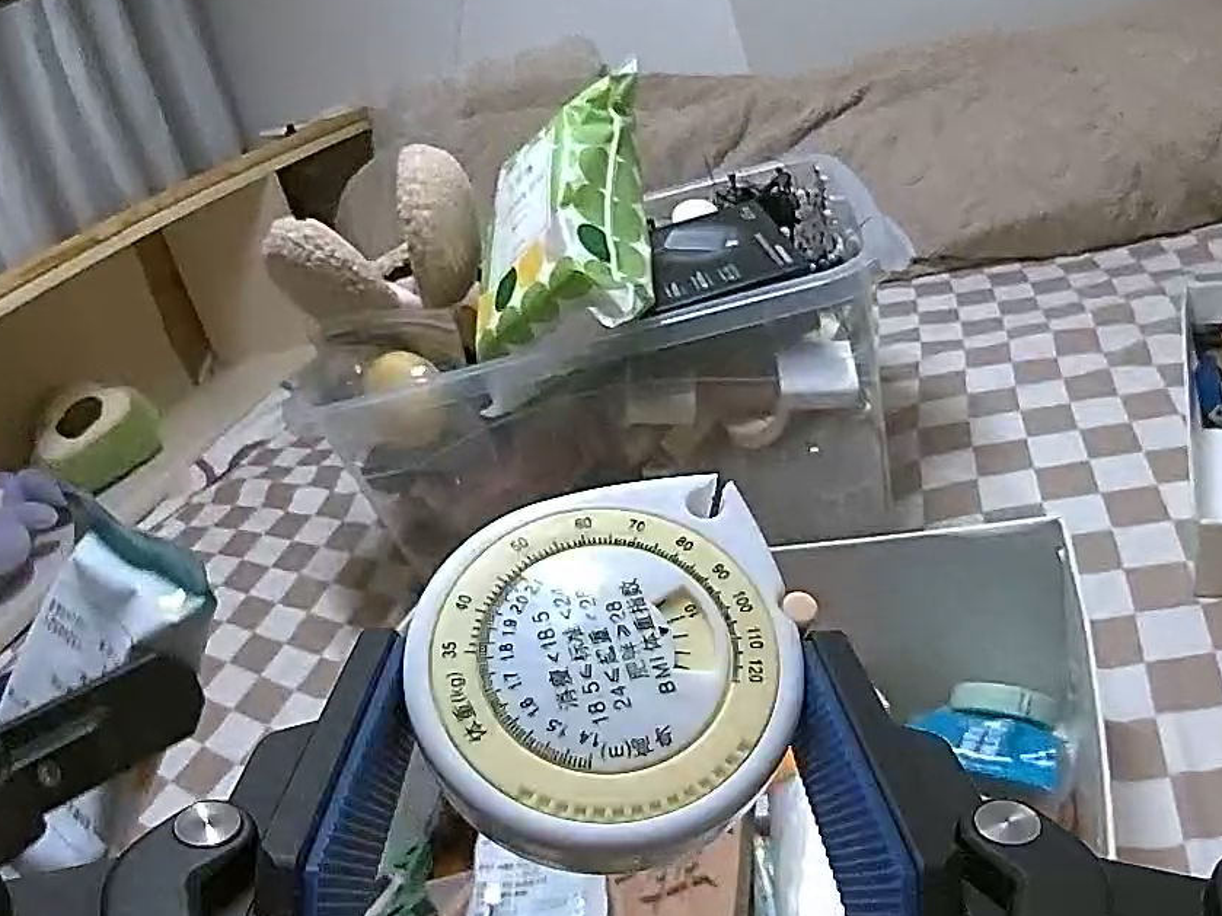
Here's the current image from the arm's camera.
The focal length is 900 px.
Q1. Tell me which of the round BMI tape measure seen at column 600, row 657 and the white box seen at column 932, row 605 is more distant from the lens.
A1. the white box

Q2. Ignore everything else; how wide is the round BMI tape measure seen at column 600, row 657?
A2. 0.048 metres

